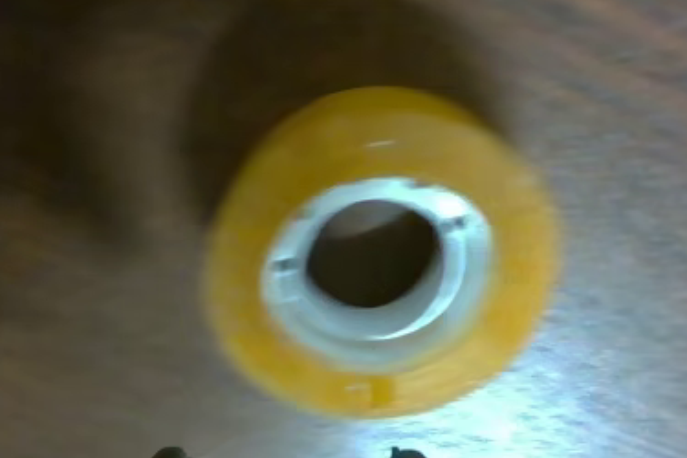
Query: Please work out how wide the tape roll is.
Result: 0.059 meters
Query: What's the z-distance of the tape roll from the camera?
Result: 0.095 meters
